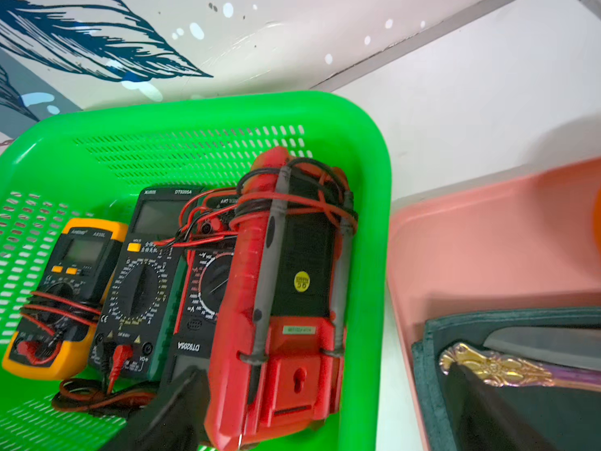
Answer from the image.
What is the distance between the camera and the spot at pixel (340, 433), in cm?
12.6 centimeters

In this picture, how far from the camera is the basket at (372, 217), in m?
0.150 meters

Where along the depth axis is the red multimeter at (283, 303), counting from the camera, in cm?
16.3 centimeters

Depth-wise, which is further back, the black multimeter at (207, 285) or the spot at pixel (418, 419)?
The black multimeter at (207, 285)

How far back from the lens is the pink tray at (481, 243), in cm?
20.7 centimeters

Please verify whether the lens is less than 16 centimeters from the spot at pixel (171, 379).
No

